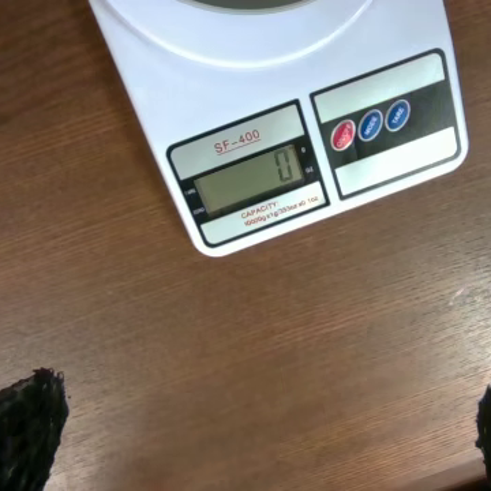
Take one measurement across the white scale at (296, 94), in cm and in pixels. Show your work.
Physical span: about 15.2 cm
Edge pixels: (145, 132), (447, 22)
Apparent span = sqrt((447 - 145)^2 + (132 - 22)^2) = 321 px
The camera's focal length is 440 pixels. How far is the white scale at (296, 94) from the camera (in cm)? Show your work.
Distance from the camera = focal length * physical span / apparent span = 440 * 15.2 / 321 = 20.8 cm
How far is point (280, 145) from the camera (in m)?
0.217
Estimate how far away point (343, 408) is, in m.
0.280
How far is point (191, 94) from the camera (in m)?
0.205
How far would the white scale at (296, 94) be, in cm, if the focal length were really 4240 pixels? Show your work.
Distance from the camera = focal length * physical span / apparent span = 4240 * 15.2 / 321 = 200.8 cm
